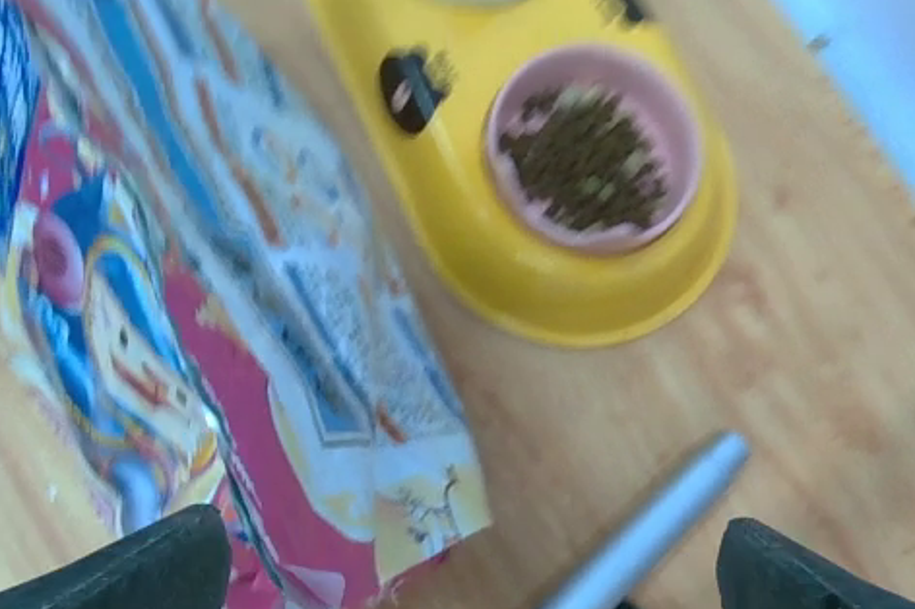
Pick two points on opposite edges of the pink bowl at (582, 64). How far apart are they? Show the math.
Physical span ≈ 12.8 cm
Edge pixels: (516, 72), (670, 226)
Span in the image = √((670 - 516)² + (226 - 72)²) = 218 px
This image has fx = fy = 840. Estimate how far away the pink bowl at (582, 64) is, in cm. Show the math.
Depth = focal length · physical span / span in the image = 840 · 12.8 / 218 = 49.3 cm
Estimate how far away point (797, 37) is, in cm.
58.1
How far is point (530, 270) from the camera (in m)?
0.480
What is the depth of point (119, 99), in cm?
24.4
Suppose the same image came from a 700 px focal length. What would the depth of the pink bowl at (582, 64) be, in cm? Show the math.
Depth = focal length · physical span / span in the image = 700 · 12.8 / 218 = 41.1 cm
